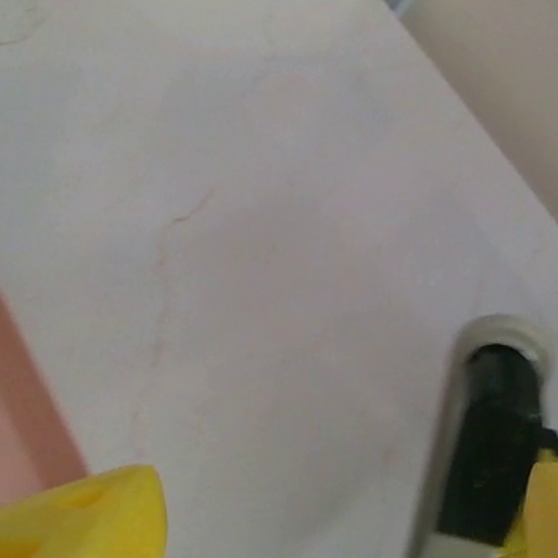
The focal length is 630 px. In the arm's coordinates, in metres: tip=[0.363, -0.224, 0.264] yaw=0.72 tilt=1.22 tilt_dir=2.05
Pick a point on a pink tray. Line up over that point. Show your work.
Pink tray: pixel (0, 344)
Spot straight below the gripper: below the picture
Error right in the picture ~ -0.056 m
Error up in the picture ~ 0.127 m
Picture right, in the arm's axes = (cos(yaw), sin(yaw)) = (cos(0.72), sin(0.72)) = (0.752, 0.659)
Picture up, in the arm's axes = (-sin(yaw), cos(yaw)) = (-0.659, 0.752)
Move = error right * picture right + error up * picture up = -0.056 * (0.752, 0.659) + 0.127 * (-0.659, 0.752) = (-0.126, 0.059) m
Goal = tip + move = (0.363, -0.224) + (-0.126, 0.059) = (0.237, -0.165) m
Length of the move = sqrt((-0.126)**2 + 0.059**2) = 0.139 m
Lined up before moving (within 0.02 m)? 0.139 >= 0.02, so no
